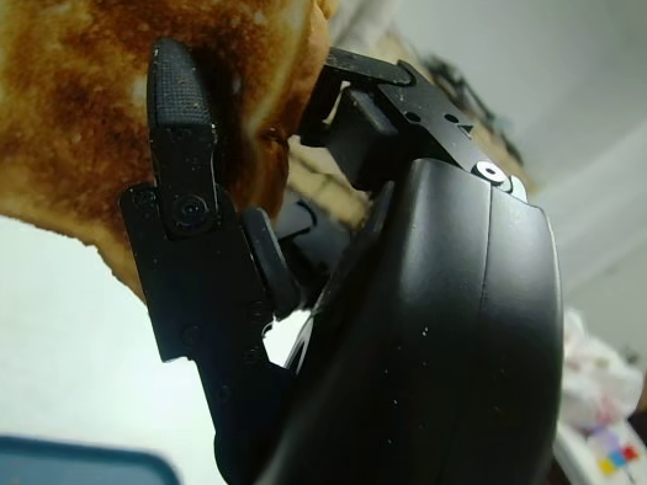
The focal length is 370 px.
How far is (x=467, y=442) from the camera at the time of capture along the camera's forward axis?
52 mm

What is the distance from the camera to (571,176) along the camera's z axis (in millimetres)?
3175

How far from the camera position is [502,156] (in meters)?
3.231

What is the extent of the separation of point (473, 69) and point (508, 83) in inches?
13.43

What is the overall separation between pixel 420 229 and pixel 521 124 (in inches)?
155.67

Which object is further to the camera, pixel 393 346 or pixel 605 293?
pixel 605 293

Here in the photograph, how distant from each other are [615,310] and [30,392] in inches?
151.83

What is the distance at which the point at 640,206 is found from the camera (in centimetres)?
311.5

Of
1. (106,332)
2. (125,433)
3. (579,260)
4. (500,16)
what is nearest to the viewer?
(125,433)

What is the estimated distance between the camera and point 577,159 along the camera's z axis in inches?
124.52

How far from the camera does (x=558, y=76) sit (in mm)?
3265

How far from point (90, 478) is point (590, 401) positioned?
1518mm

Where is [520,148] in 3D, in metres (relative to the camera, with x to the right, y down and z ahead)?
(1.831, -0.878, 3.590)

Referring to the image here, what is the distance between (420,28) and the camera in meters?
2.961

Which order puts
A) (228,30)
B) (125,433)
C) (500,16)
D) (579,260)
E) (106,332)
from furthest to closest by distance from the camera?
(579,260), (500,16), (106,332), (125,433), (228,30)

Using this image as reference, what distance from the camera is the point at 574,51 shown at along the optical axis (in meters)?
3.143

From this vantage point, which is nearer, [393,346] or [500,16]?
[393,346]

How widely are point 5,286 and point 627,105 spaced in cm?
390.4

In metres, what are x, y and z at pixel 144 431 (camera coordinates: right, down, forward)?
(-0.152, 0.162, 0.304)

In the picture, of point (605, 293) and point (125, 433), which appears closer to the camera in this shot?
point (125, 433)

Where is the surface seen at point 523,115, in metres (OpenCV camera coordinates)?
(1.761, -1.129, 3.410)

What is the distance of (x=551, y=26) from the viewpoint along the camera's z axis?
301.3 cm

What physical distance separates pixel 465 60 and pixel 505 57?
33.8 cm
